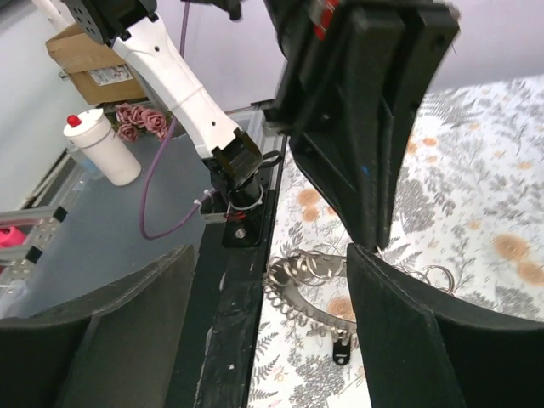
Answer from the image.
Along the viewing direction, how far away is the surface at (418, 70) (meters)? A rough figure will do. Close to 0.16m.
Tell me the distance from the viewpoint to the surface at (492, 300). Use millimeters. Maybe 404mm.
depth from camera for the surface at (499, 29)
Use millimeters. I'd say 633mm.
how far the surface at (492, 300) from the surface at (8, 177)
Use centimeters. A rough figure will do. Best guess: 247cm.
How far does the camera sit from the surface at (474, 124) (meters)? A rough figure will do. About 0.60m.
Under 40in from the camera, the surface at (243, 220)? Yep.
